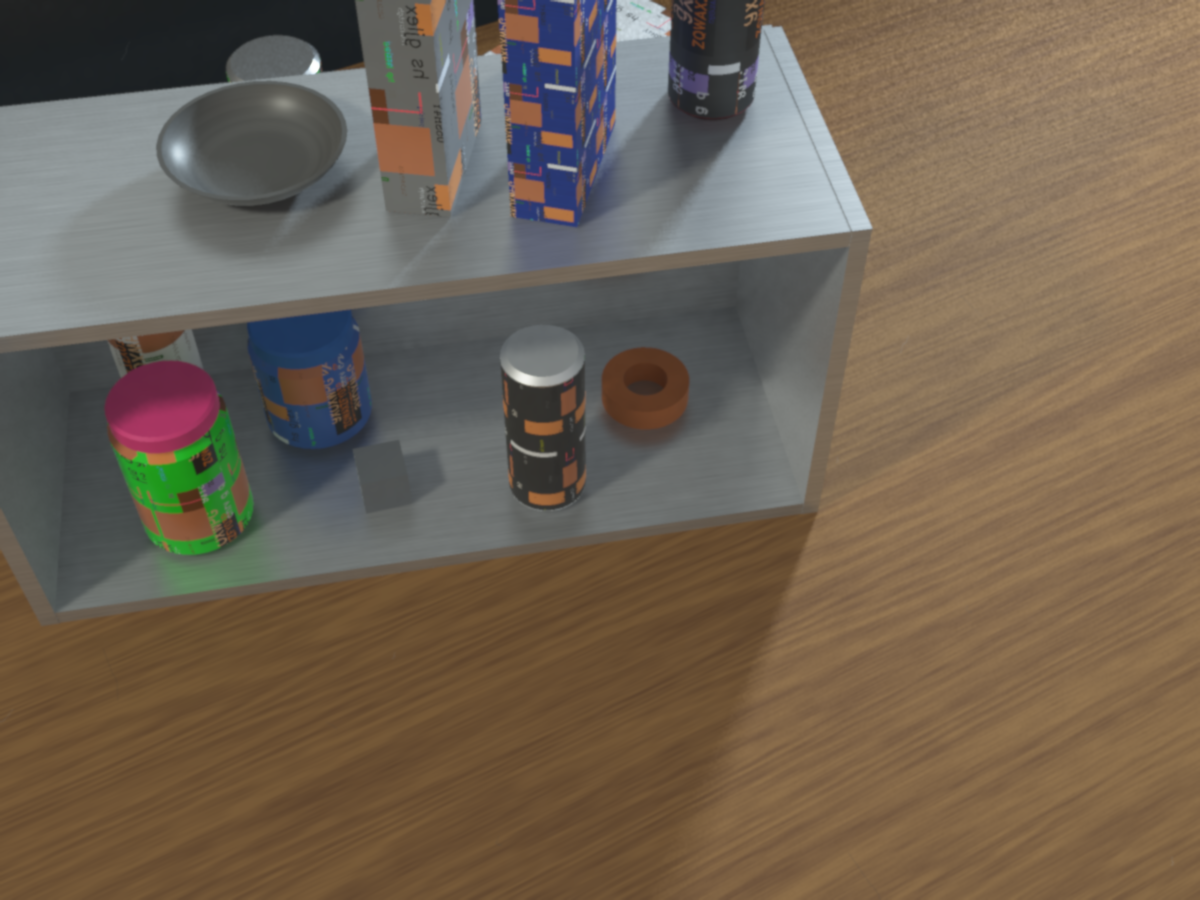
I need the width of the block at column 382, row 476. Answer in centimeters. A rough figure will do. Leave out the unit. 3
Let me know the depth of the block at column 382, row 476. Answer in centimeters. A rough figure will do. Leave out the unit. 98
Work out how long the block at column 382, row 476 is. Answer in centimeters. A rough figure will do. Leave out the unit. 4
